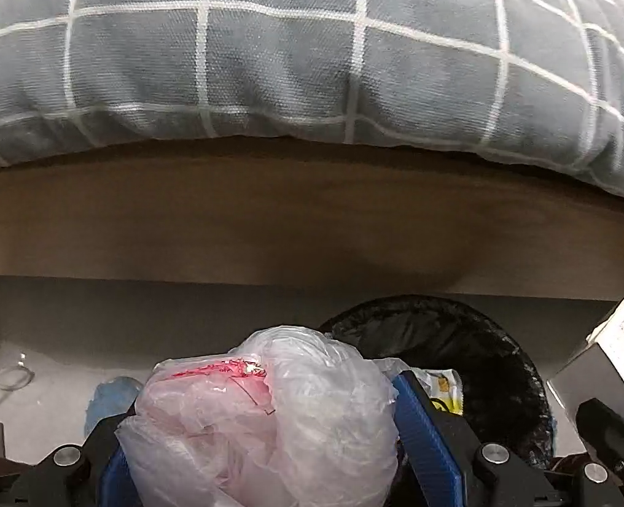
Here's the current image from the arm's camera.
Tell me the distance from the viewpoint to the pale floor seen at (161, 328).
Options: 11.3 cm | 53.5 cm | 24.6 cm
53.5 cm
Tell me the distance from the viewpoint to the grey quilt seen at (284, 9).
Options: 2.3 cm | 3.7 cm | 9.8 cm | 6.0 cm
9.8 cm
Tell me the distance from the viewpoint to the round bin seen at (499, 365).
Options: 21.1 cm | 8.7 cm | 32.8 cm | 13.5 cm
32.8 cm
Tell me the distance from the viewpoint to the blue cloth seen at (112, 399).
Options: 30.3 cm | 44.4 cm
44.4 cm
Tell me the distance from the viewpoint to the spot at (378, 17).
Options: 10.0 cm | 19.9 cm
10.0 cm
